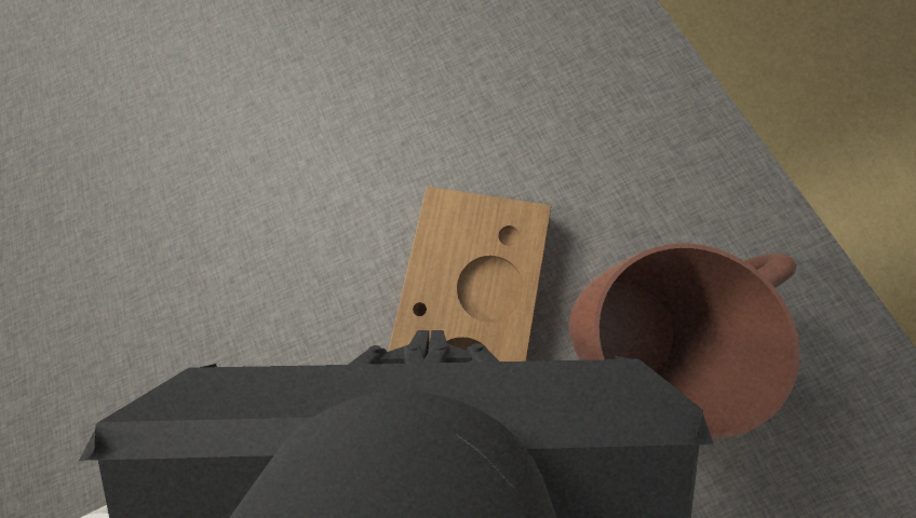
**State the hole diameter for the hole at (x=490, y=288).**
About 4cm

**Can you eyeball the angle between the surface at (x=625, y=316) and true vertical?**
About 90°

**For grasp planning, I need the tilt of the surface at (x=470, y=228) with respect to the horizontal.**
About 0°

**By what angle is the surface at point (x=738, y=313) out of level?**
About 88°

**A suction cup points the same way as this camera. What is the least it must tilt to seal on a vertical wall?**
About 78°

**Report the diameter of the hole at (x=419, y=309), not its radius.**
About 1cm

